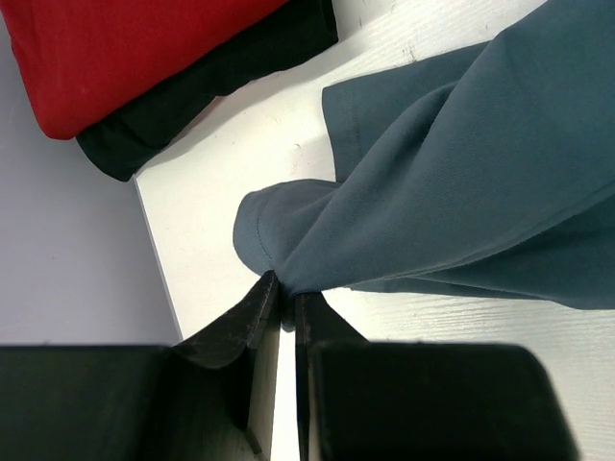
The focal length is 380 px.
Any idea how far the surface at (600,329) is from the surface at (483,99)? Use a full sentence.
The segment joining the surface at (600,329) and the surface at (483,99) has a length of 14.2 centimetres.

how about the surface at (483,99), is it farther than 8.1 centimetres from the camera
yes

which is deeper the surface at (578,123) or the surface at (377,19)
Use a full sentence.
Between the surface at (578,123) and the surface at (377,19), the greater distance from the camera belongs to the surface at (377,19).

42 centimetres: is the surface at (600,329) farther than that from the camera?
no

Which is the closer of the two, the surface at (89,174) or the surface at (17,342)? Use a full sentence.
From the camera's viewpoint, the closer of the surface at (89,174) and the surface at (17,342) is the surface at (17,342).

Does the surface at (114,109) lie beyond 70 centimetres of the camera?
no

